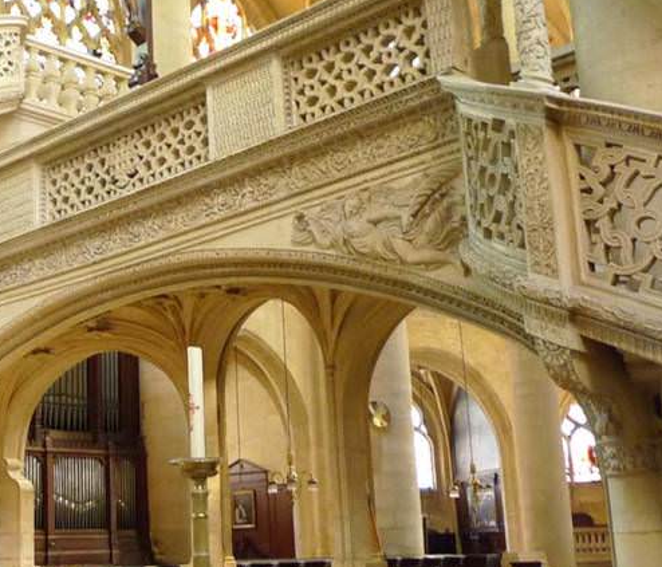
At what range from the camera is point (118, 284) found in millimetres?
8553

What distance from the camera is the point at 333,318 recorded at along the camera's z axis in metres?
10.7

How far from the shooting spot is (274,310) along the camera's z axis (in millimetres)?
17581

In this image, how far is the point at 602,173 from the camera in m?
5.40

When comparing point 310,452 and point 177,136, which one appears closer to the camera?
point 177,136

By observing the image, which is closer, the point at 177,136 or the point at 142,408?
the point at 177,136

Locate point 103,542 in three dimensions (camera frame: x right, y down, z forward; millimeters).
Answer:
(-2989, 3400, 16026)

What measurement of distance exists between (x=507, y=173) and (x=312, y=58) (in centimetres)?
220

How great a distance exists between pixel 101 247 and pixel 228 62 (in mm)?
1784

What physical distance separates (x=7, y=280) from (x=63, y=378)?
267 inches

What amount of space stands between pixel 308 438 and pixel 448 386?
8.93 meters

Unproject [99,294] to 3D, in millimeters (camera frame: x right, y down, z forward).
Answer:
(-1675, 76, 8774)

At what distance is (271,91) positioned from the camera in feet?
24.8

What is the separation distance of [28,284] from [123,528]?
7767 mm

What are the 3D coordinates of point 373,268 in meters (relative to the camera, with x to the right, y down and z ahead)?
(0.24, -0.08, 6.74)

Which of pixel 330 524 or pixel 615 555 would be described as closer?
pixel 615 555

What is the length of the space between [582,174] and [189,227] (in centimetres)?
325

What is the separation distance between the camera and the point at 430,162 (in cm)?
657

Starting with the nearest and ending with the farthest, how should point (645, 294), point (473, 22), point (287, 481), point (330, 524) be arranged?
point (645, 294), point (473, 22), point (330, 524), point (287, 481)

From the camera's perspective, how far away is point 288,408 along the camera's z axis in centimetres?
1756

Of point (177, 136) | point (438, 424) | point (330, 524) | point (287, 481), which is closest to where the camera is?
point (177, 136)

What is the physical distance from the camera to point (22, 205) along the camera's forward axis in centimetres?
957

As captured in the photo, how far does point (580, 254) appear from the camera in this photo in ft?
17.6
